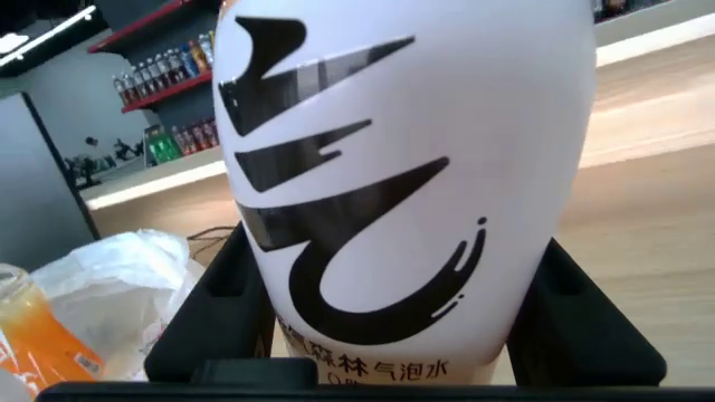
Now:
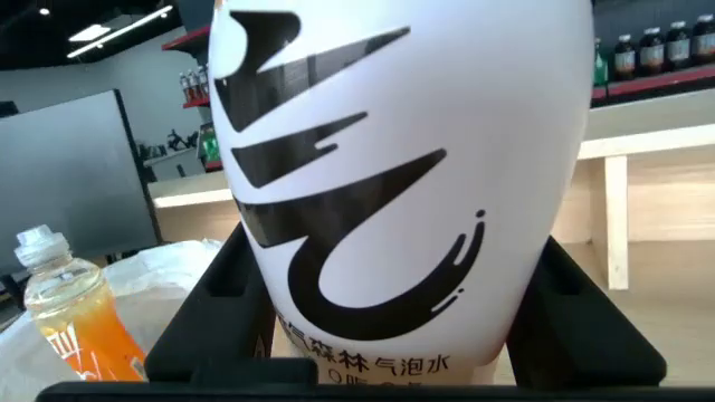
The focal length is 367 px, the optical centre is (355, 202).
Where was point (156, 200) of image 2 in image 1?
[91, 202]
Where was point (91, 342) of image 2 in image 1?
[26, 344]
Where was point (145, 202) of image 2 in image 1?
[78, 206]
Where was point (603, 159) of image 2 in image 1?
hidden
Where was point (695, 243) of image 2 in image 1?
[589, 171]
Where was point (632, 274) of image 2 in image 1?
hidden
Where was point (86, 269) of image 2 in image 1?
[11, 273]
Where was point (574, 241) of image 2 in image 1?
hidden
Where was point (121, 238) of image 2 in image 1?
[58, 246]
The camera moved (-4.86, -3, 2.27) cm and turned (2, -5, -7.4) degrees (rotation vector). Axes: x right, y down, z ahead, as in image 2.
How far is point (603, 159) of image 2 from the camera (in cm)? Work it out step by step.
Match in image 1: hidden, so can't triangulate
Depth ~ 36.3 cm
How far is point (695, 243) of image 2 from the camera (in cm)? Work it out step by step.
Match in image 1: (589, 171)
Lens distortion: small
Corrected for the turn = (589, 171) rotated by (-2, 5, 7.4) degrees = (638, 217)
Parallax in x = 638 - 695 = -57 px
Pixels from centre = 638 - 355 = 283 px
Depth = (focal length * move right - pixels from centre * move ahead) / parallax = (367 * (-4.86) - 283 * 2.27) / (-57) = (-1783.62 - 642.41) / (-57) = -2426.03 / (-57) = 42.6 cm
